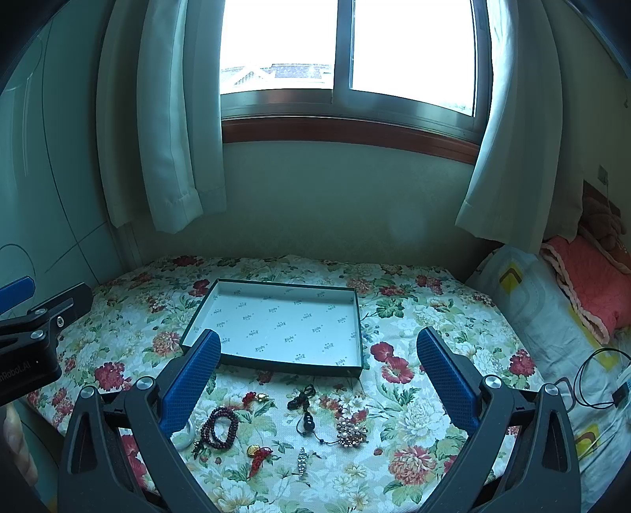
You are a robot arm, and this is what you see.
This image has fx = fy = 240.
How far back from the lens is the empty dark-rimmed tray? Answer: 46.2 cm
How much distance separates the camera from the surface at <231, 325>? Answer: 46.4 cm
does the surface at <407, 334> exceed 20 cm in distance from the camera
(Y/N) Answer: Y
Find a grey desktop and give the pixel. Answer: I can't see the grey desktop here.
